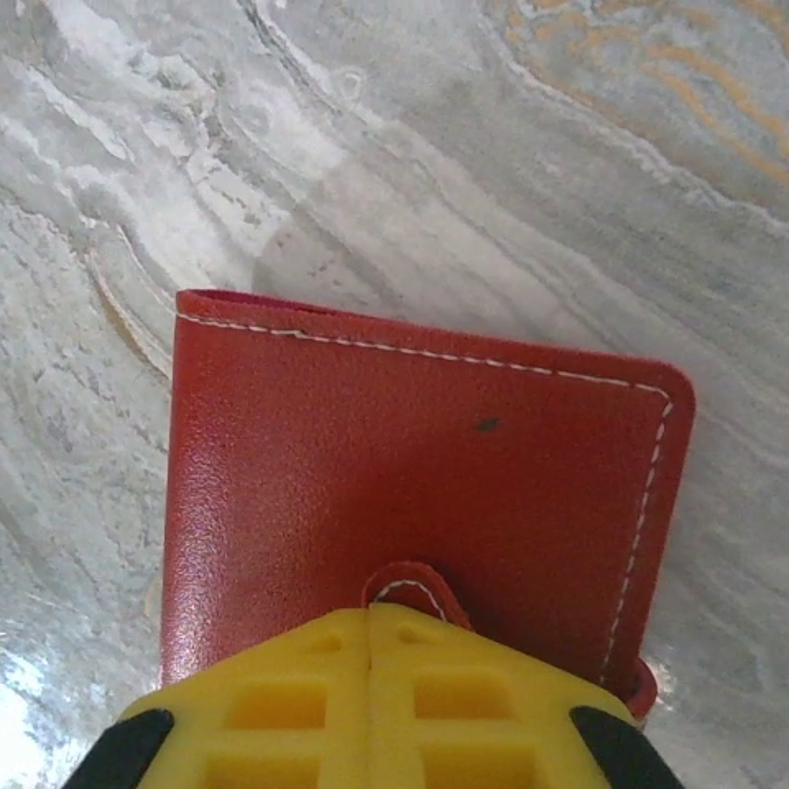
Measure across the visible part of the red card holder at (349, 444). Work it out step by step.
Actual size ≈ 7.4 cm
Edges: (168, 485), (672, 508)
Size in pixels = √((672 - 168)² + (508 - 485)²) = 505 px
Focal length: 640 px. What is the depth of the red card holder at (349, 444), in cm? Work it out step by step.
Depth = focal length × actual size / size in pixels = 640 × 7.4 / 505 = 9.4 cm
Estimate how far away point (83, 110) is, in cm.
11.4
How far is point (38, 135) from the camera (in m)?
0.119
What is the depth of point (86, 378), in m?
0.126
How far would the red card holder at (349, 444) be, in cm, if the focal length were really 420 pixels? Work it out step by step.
Depth = focal length × actual size / size in pixels = 420 × 7.4 / 505 = 6.2 cm
